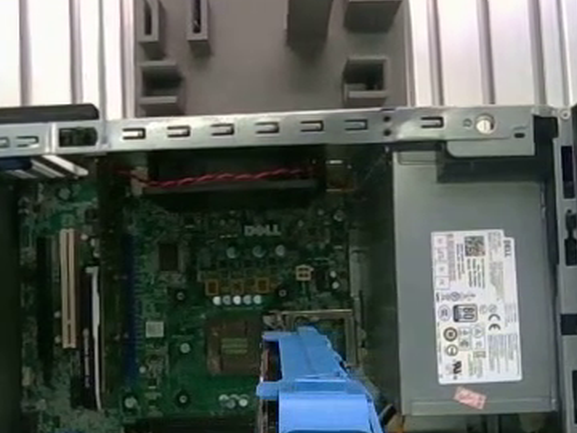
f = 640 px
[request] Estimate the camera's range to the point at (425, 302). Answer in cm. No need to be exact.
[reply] 32
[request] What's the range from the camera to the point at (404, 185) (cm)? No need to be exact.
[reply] 33
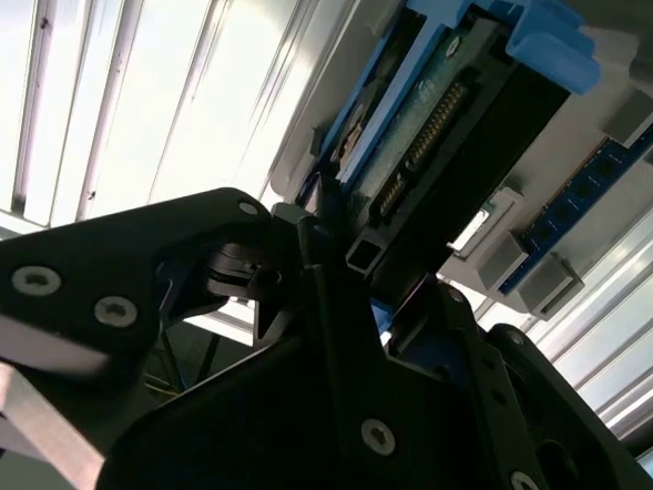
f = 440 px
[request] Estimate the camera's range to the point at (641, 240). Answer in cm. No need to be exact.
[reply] 29
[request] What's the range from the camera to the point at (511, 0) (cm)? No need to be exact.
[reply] 10
